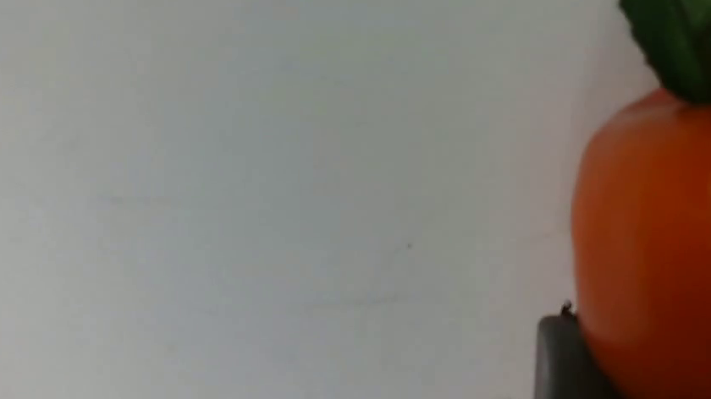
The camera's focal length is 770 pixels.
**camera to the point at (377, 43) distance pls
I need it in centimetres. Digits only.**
12.3

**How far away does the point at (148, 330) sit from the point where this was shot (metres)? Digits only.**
0.143

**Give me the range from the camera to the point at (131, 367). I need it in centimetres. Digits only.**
14.6

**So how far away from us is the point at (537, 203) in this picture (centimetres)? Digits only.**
13.4

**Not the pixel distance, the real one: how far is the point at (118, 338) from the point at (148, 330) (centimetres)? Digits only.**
0.6

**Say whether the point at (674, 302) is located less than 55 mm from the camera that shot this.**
No.

